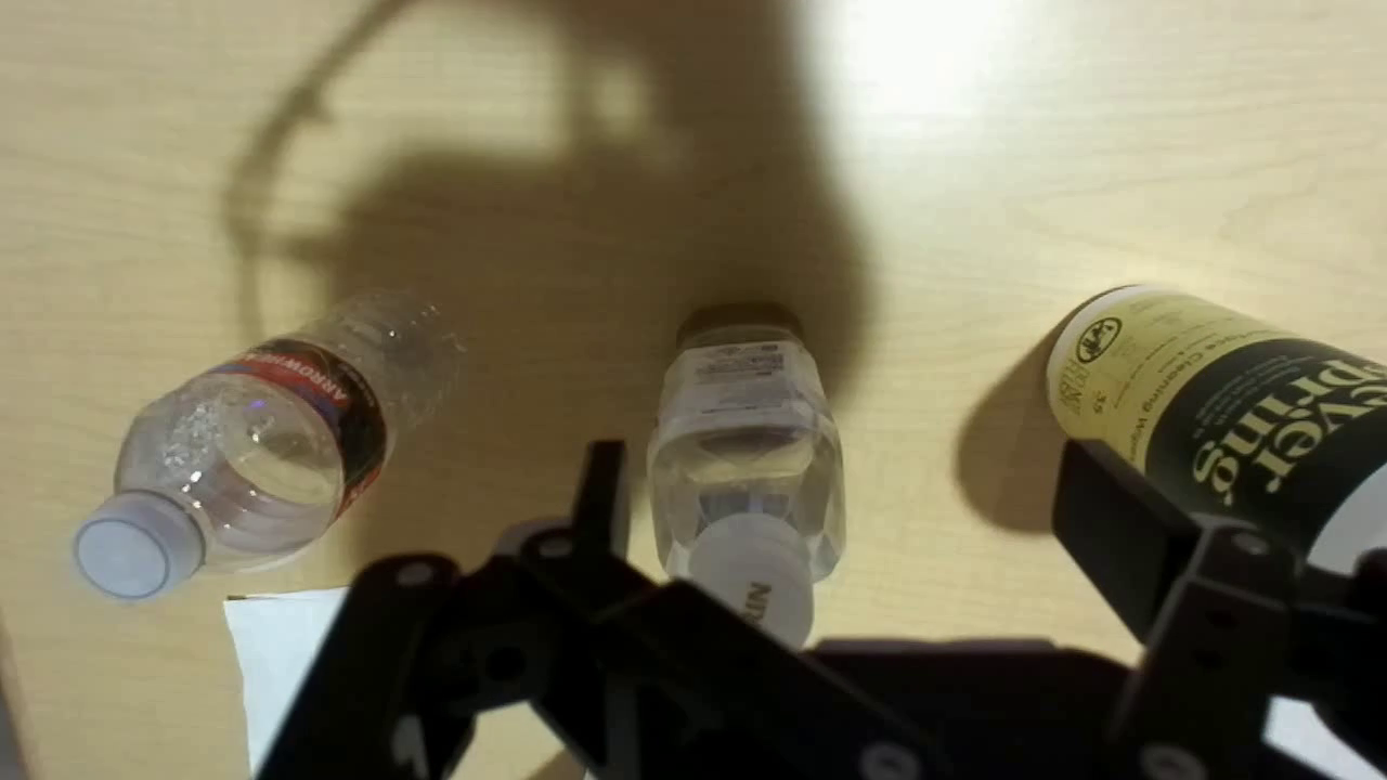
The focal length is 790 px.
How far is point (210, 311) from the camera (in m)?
0.390
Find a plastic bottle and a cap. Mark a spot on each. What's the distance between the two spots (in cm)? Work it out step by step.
Plastic bottle: pixel (257, 447), depth: about 23.3 cm
Cap: pixel (137, 545), depth: about 20.2 cm
Difference across the image: about 2.6 cm
Depth difference = 23.3 - 20.2 = 3.1 cm
Distance = sqrt(difference across the image^2 + depth difference^2) = sqrt(2.6^2 + 3.1^2) = 4.0 cm
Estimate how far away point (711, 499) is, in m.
0.215
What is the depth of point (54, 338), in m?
0.396
